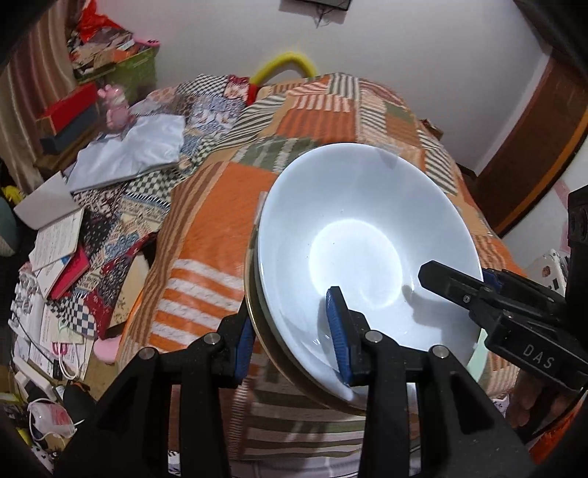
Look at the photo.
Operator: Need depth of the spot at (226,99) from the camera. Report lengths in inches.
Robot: 31 inches
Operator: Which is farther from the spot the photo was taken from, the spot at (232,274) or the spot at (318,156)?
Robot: the spot at (232,274)
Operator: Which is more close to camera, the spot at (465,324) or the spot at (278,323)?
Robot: the spot at (278,323)
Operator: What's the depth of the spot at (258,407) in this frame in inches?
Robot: 6 inches
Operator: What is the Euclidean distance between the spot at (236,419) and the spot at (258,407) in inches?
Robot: 1 inch
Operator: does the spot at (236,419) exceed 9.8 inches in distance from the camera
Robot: no
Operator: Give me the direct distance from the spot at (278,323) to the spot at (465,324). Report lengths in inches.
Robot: 5 inches
